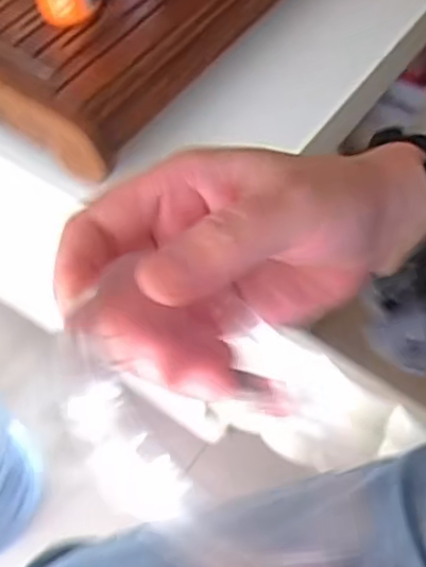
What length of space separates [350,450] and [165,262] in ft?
1.625

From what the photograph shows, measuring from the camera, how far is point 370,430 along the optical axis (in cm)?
62.1

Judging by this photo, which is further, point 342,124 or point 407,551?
point 342,124

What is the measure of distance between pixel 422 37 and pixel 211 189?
2.100 feet

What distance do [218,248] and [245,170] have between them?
4.3 centimetres

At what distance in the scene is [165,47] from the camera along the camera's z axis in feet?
2.048

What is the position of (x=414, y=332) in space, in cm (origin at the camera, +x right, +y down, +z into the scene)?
(8.1, 2.0, 28.0)

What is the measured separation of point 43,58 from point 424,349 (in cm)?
45.9

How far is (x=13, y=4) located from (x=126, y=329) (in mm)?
537

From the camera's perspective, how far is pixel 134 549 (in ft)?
1.592

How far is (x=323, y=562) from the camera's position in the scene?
465mm

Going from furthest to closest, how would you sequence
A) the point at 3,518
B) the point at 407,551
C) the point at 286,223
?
the point at 3,518 > the point at 407,551 > the point at 286,223

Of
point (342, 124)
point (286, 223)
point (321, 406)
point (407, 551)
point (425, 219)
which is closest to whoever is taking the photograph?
point (286, 223)

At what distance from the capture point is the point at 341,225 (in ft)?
0.751

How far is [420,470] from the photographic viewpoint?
0.476 meters

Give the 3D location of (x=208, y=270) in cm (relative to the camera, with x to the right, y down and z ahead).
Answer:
(-0.1, -0.4, 20.2)

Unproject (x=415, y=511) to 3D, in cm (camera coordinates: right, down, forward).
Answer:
(13.2, 14.8, 45.2)

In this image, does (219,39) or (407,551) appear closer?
(407,551)

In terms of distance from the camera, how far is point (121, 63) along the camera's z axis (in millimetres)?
603

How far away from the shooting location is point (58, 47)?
24.59 inches

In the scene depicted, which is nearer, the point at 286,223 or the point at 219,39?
the point at 286,223

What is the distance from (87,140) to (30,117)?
2.38 inches

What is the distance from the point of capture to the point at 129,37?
61.2cm
